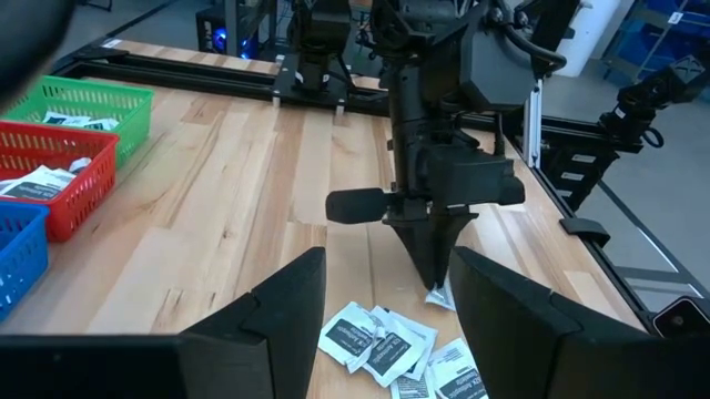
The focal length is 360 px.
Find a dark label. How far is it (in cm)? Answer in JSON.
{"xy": [353, 339], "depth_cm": 29.0}
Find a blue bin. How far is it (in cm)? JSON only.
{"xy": [23, 236], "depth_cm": 25.2}
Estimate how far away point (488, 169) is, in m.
0.278
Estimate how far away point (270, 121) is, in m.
0.555
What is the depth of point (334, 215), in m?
0.310
